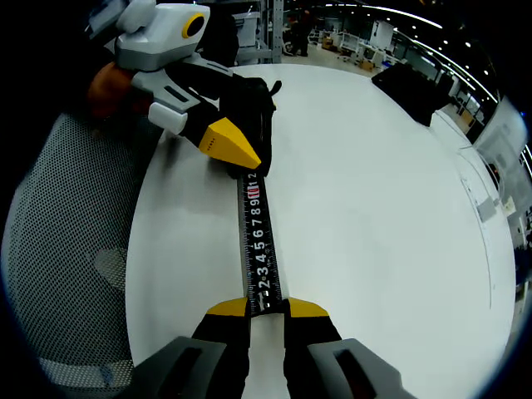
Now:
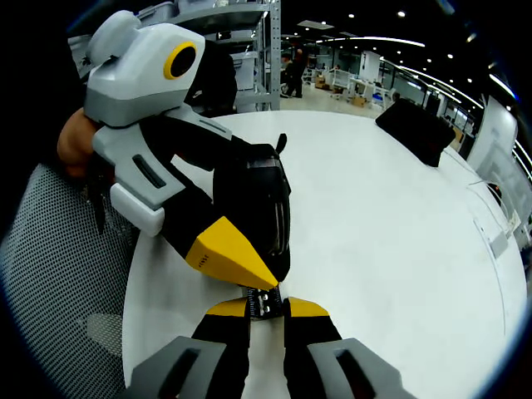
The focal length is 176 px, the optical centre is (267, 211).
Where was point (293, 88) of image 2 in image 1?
[298, 47]
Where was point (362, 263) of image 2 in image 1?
[338, 175]
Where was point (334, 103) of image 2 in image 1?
[341, 65]
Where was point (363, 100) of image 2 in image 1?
[372, 65]
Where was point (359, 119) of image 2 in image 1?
[356, 76]
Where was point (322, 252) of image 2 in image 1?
[303, 162]
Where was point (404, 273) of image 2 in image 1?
[378, 192]
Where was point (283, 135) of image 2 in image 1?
[279, 82]
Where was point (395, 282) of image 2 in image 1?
[368, 196]
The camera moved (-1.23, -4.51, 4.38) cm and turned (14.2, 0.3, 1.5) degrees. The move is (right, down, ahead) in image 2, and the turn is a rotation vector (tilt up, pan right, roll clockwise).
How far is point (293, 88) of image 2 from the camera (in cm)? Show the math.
Same point in image 1: (298, 47)
Lens distortion: too large to triangulate
Depth ~ 296.8 cm
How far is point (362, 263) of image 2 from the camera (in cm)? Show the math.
Same point in image 1: (338, 175)
Lens distortion: too large to triangulate
Depth ~ 14.4 cm
